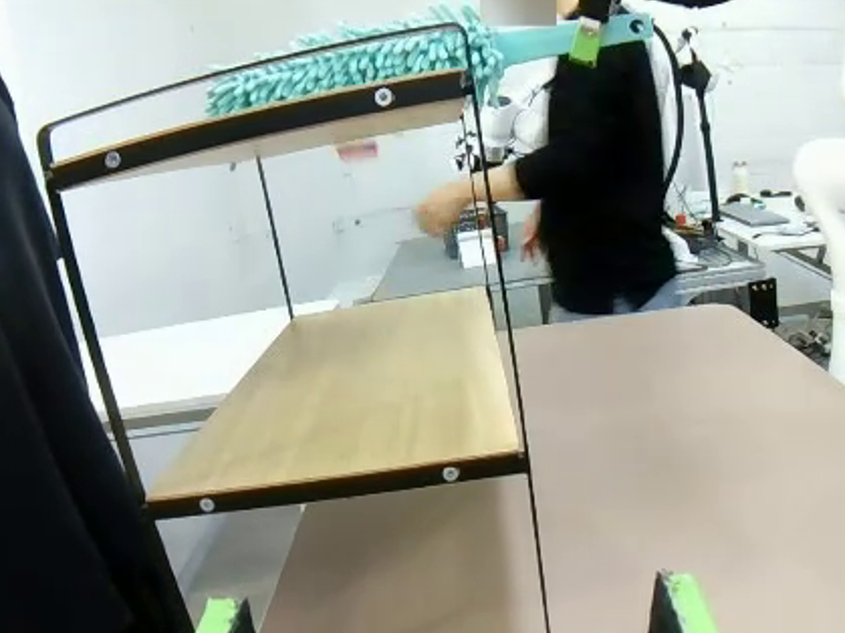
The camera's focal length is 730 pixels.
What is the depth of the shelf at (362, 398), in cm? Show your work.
Actual size: about 19.6 cm
Opposite edges: (204, 421), (507, 377)
Size in the image = sqrt((507 - 204)^2 + (421 - 377)^2) = 306 px
Distance from the camera = focal length * actual size / size in the image = 730 * 19.6 / 306 = 46.8 cm
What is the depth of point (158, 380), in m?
1.249
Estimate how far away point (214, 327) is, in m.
1.576
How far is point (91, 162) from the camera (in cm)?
30.9
